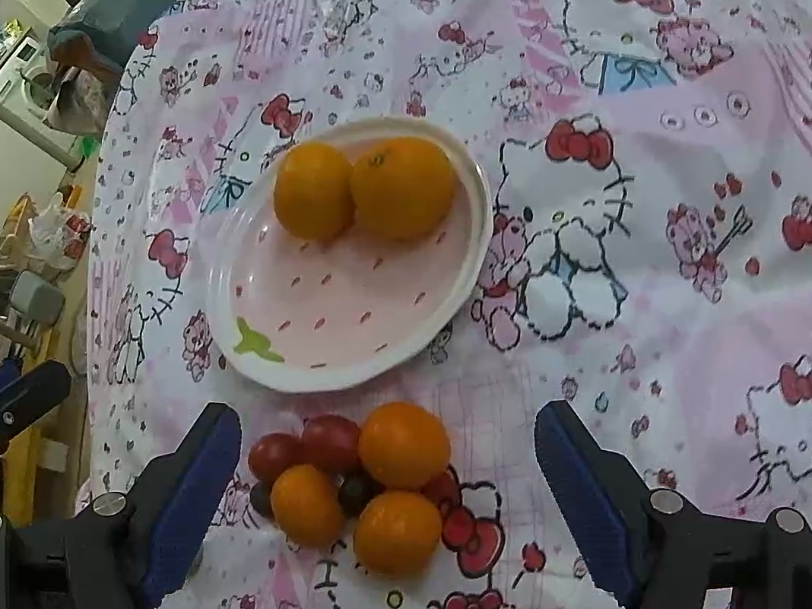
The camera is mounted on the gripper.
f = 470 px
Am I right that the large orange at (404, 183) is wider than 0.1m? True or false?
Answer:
False
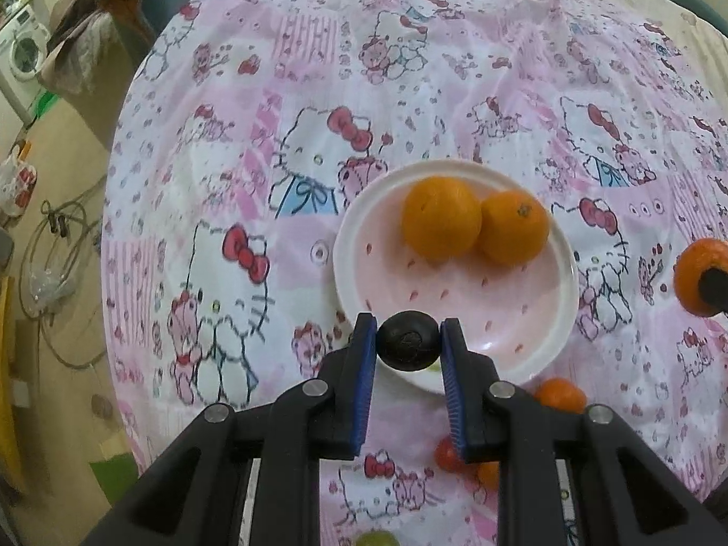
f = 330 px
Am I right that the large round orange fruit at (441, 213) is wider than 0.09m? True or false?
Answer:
False
